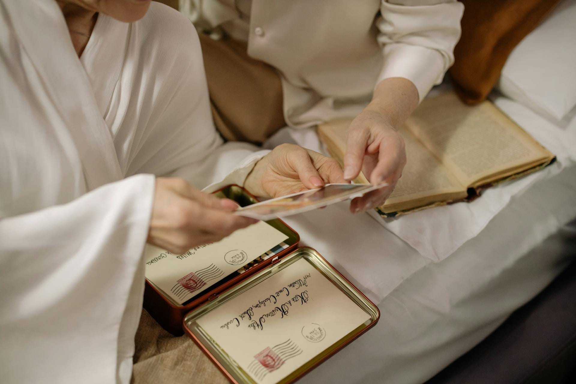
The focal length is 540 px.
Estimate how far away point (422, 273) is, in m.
0.578
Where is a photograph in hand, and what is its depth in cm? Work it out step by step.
Location: (306, 200)
Endpoints: (235, 214), (386, 184)
Apparent span = sqrt((386 - 235)^2 + (214 - 184)^2) = 154 px
Physical span: about 12.3 cm
Depth = focal length * physical span / apparent span = 540 * 12.3 / 154 = 43.1 cm
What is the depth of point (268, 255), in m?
0.512
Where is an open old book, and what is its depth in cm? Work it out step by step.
Location: (451, 152)
Endpoints: (333, 157), (549, 152)
Apparent span = sqrt((549 - 333)^2 + (157 - 152)^2) = 216 px
Physical span: about 27.3 cm
Depth = focal length * physical span / apparent span = 540 * 27.3 / 216 = 68.2 cm
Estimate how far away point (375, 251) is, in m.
0.574
